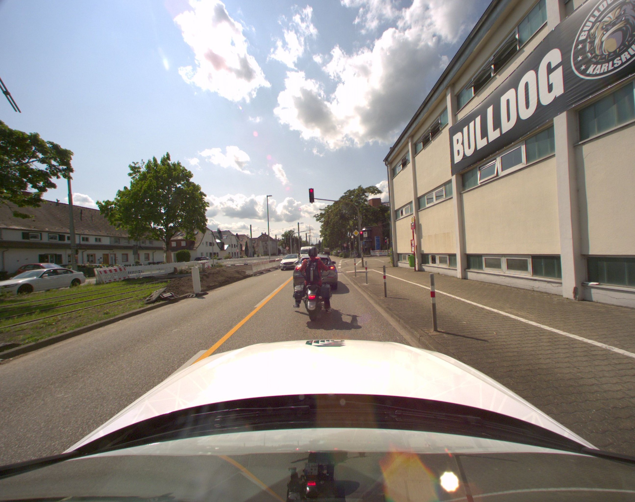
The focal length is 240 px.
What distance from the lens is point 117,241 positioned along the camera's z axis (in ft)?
130

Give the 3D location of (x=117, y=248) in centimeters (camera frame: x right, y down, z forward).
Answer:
(-3298, -12, 3834)

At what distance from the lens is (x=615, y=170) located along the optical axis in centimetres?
462

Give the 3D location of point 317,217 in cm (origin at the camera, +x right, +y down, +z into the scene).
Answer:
(-125, -979, 7260)

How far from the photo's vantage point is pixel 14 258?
25.8 metres

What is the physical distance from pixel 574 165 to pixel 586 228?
4.65ft

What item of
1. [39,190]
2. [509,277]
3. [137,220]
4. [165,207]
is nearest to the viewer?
[509,277]

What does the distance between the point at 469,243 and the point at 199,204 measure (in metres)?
24.0

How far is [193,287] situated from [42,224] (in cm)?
3514

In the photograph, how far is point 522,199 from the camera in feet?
22.3

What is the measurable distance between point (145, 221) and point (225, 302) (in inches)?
796

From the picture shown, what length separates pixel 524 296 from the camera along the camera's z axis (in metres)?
6.00

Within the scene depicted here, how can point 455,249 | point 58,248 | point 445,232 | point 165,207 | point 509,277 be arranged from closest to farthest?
point 509,277 → point 455,249 → point 445,232 → point 165,207 → point 58,248

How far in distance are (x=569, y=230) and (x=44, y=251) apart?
4555 cm

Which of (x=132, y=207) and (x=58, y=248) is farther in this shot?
(x=58, y=248)

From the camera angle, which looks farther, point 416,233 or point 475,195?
point 416,233

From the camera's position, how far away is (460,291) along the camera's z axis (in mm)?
7125

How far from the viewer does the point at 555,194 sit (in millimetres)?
5688

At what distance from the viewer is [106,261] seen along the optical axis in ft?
122

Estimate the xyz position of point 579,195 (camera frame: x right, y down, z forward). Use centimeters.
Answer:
(576, -119, 532)

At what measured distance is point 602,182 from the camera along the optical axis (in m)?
4.87

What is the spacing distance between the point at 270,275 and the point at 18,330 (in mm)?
12487

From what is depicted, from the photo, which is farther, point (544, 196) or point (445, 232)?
point (445, 232)
